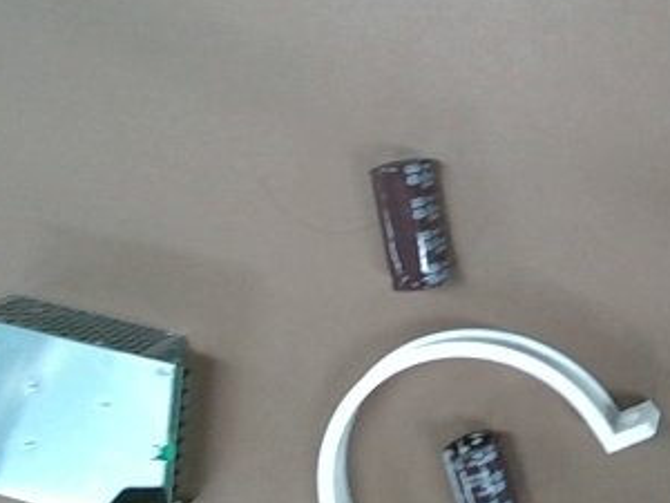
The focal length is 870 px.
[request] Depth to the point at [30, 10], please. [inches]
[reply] I'd say 19.1 inches.
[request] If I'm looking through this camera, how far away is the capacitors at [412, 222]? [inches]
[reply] The depth is 16.2 inches.
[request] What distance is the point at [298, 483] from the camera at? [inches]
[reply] Looks like 19.4 inches.
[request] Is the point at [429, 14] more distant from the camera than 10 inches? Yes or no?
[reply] Yes
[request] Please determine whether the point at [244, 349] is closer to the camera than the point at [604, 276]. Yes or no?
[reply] No
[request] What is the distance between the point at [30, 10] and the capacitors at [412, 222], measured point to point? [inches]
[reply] Best guess: 9.4 inches.
